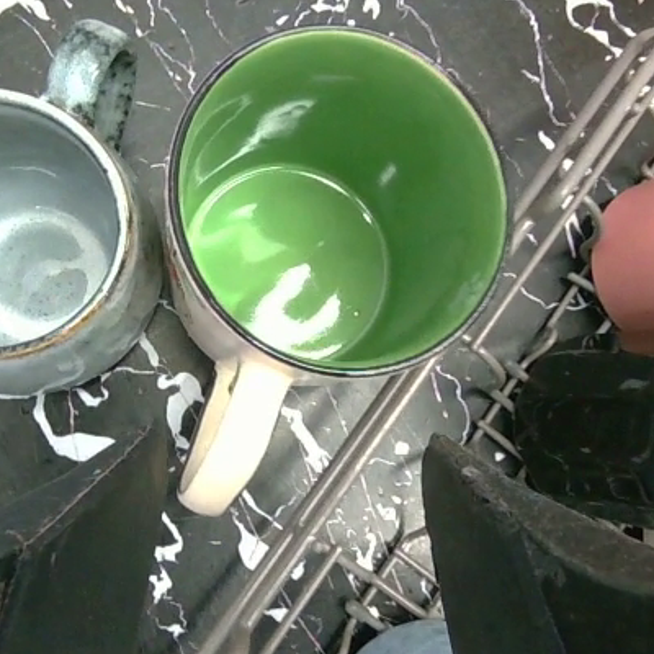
Query: Is the cup closer to the image's right edge than to its left edge?
Result: no
Query: Suppose the picture is shown in a mirror. Does the cup then appear on the right?
Result: yes
